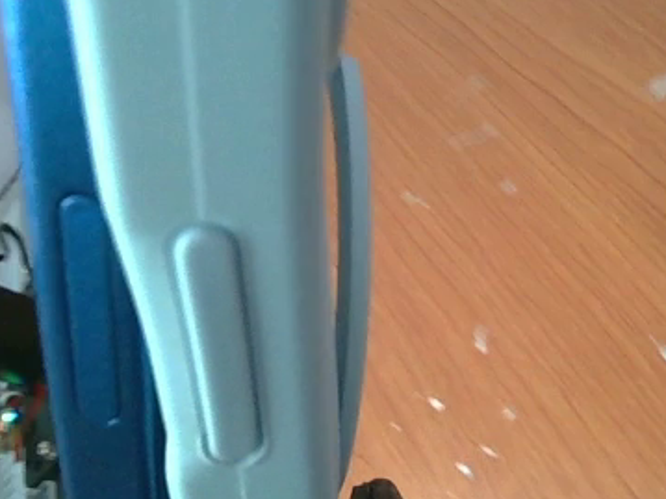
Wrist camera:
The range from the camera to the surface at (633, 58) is 11.8 in.
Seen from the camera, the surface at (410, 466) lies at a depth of 11.4 in.
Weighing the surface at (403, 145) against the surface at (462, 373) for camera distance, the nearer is the surface at (462, 373).
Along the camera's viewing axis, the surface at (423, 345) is 12.2 in out.
